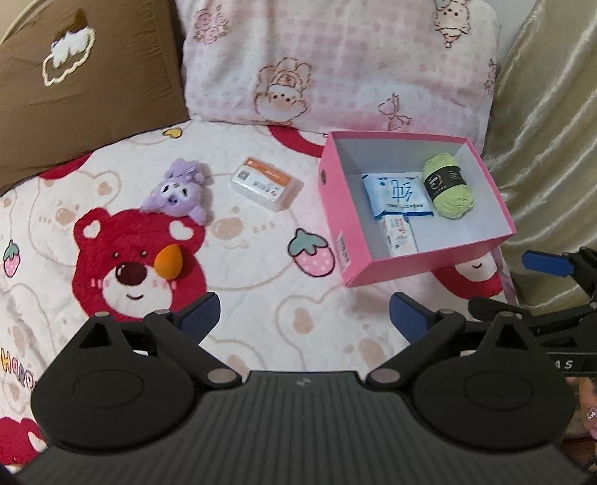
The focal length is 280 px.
I'd like the distance from the camera to the bear-print blanket near (261, 284). (in inches) Answer in JSON.
Answer: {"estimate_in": 15.1}
please estimate depth for the orange-and-white case near (265, 183)
(in inches) Answer in JSON.
Answer: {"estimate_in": 16.6}
Which one is closer up, the blue tissue pack near (397, 196) or the pink box near (347, 257)? Answer in JSON.
Answer: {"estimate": "pink box"}
Has the small tissue pack near (401, 237) got more than 35 in of space between it and the camera? Answer in JSON.
Answer: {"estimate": false}
Distance from the small tissue pack near (401, 237) to the orange sponge egg near (169, 263)? (in inches) Answer in JSON.
Answer: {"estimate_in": 13.6}
The spot at pixel (365, 388) is how far from the camera? (in inches) Answer in JSON.
Answer: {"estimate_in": 2.2}
What distance is there between the blue tissue pack near (397, 196) and the purple plush near (177, 192)? (in inches) Answer in JSON.
Answer: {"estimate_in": 14.1}
